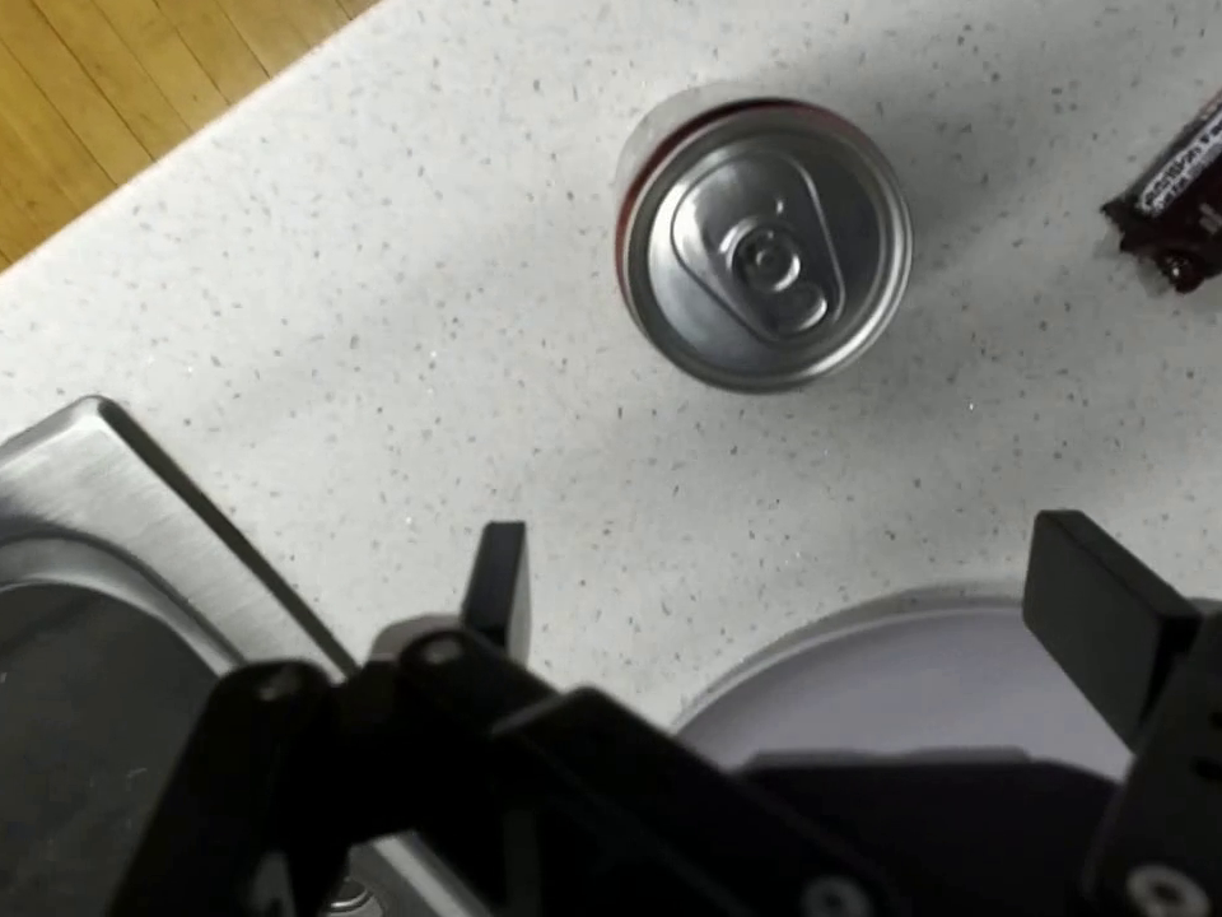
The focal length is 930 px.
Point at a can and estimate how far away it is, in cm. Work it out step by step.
Pixel: (763, 201)
Edges: (616, 240), (912, 240)
Apparent span = 912 - 616 = 296 px
True span ≈ 5.5 cm
Distance from the camera = focal length · true span / apparent span = 930 · 5.5 / 296 = 17.3 cm
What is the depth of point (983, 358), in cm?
28.9
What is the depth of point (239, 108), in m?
0.265
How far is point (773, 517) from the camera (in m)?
0.311
